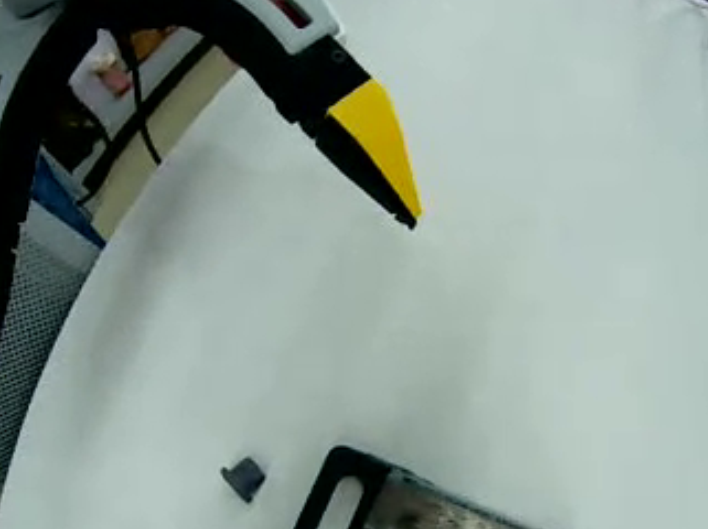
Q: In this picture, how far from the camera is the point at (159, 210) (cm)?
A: 26.5 cm
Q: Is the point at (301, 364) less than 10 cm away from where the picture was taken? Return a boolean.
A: false
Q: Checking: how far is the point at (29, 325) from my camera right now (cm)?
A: 25.0 cm
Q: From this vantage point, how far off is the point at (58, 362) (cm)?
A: 23.4 cm
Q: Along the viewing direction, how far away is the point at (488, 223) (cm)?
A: 22.5 cm
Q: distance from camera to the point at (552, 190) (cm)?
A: 23.0 cm
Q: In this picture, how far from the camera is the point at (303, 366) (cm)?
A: 20.6 cm
